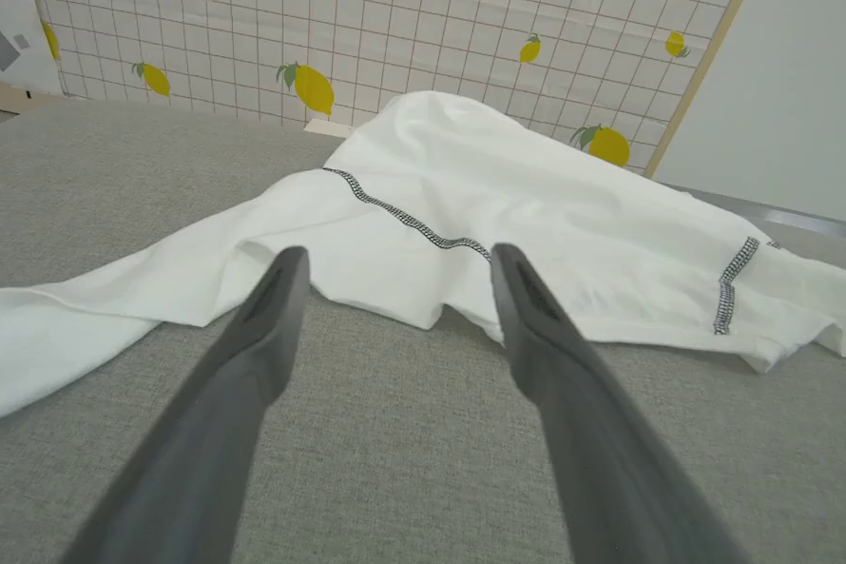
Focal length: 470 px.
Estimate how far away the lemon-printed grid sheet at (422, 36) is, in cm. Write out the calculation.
True size ≈ 124.7 cm
Endpoints: (56, 36), (711, 36)
Apparent size = 711 − 56 = 655 px
Depth = focal length × true size ÷ apparent size = 470 × 124.7 ÷ 655 = 89.5 cm
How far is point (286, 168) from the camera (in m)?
0.371
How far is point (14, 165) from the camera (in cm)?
33.6
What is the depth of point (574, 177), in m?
0.355
